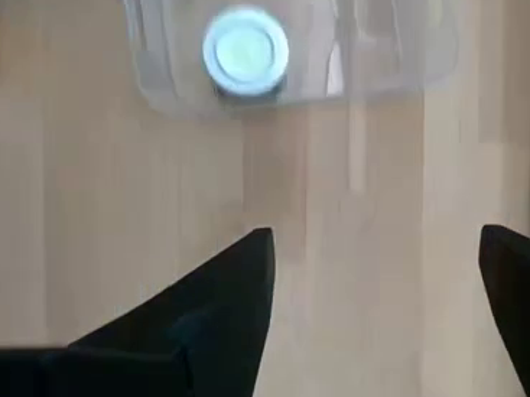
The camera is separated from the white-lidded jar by 25cm.
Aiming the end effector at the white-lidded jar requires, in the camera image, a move up.
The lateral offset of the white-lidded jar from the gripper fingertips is 6cm to the left.
